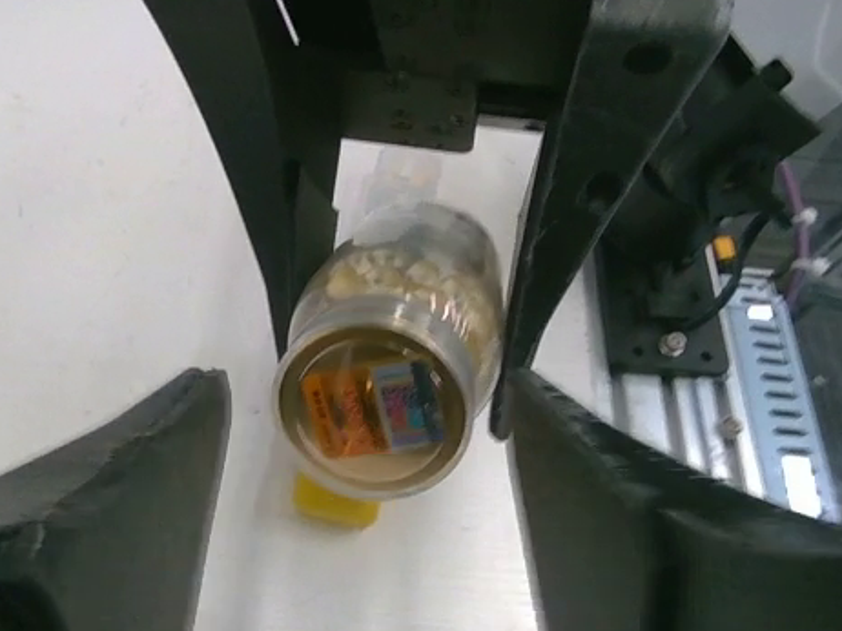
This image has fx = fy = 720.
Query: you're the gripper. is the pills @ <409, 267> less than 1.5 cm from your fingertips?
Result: No.
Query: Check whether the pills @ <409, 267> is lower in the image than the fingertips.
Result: No.
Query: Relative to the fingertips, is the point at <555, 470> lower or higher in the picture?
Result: Lower.
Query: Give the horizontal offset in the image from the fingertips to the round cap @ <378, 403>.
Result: 0.3 cm right.
